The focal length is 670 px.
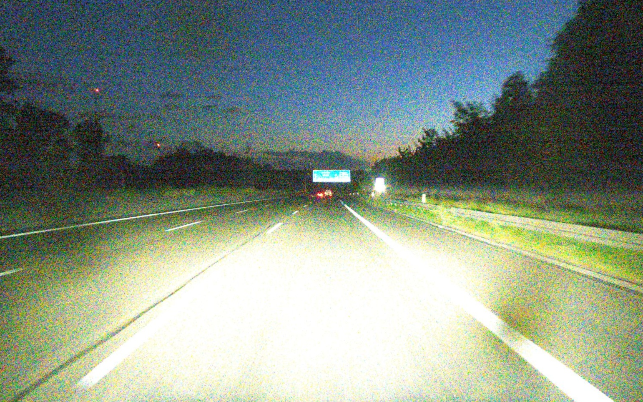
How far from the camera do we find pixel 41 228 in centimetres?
2229

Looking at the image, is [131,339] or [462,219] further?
[462,219]

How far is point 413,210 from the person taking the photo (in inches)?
1565

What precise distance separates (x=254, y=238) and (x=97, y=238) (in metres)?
4.42

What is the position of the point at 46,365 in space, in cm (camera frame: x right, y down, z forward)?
(-229, 131, 571)

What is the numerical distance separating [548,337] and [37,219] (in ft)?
69.4

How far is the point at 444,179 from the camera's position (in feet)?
153

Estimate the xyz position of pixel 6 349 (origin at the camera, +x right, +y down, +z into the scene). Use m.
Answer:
(-2.90, 1.30, 6.30)

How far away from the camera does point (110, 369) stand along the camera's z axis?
5.67 m

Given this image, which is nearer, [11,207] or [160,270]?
[160,270]

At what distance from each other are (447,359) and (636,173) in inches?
549

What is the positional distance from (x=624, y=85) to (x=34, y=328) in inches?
656

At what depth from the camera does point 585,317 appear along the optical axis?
27.0 feet

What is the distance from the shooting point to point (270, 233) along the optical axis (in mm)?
22369

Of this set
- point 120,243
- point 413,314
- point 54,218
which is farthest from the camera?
point 54,218

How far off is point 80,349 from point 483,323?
4.31m

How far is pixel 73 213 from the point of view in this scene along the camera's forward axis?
27.6m

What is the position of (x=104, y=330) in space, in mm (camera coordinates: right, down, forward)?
(-2281, 1299, 7165)

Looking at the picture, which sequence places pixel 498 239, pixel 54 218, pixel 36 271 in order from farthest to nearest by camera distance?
pixel 54 218
pixel 498 239
pixel 36 271

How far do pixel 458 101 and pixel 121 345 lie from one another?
36.1 metres

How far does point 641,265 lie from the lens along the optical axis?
11.5 metres

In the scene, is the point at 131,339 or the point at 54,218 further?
the point at 54,218

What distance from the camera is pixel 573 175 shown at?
73.3ft
